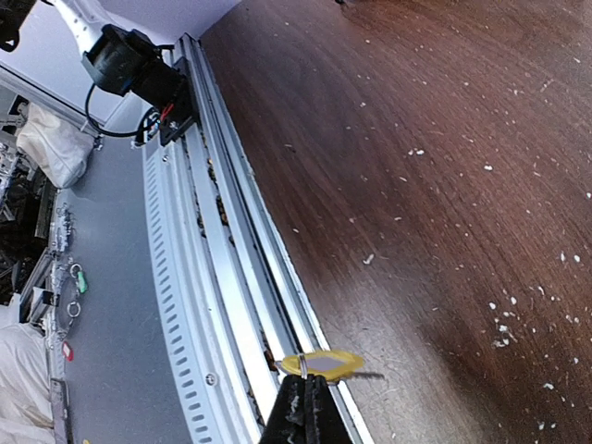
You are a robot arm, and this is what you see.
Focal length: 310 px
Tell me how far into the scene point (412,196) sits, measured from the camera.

8.0 in

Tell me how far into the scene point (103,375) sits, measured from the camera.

12.7 in

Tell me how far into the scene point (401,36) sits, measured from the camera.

9.9 in

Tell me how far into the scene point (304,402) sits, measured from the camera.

2.9 in

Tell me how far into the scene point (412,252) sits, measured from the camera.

7.5 in

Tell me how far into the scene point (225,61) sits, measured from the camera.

15.7 in

